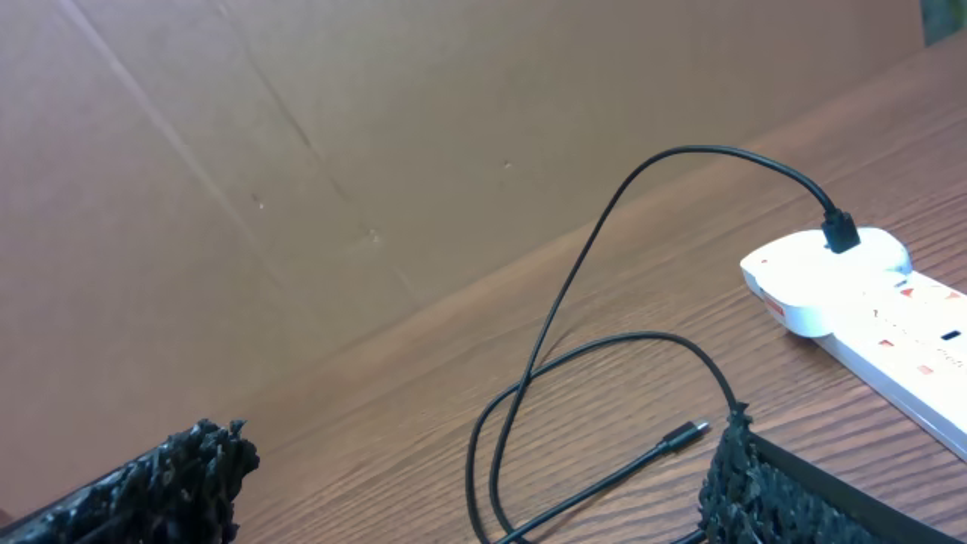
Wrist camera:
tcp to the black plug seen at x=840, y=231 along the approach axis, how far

183mm

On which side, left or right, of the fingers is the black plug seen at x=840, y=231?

right

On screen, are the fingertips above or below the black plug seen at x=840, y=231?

below

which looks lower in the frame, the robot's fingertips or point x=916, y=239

the robot's fingertips

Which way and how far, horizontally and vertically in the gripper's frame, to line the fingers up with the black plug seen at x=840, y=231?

199mm right / 21mm down

